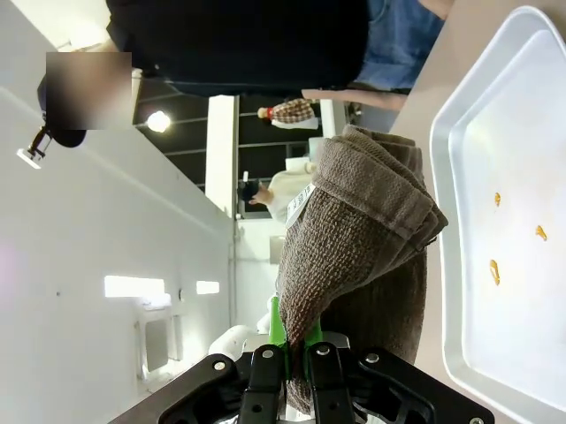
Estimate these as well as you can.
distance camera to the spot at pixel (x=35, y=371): 166.1cm
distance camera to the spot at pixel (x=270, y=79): 63.5cm
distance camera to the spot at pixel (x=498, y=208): 32.2cm
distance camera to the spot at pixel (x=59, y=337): 199.1cm
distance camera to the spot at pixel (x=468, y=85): 31.0cm
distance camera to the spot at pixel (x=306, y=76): 63.2cm
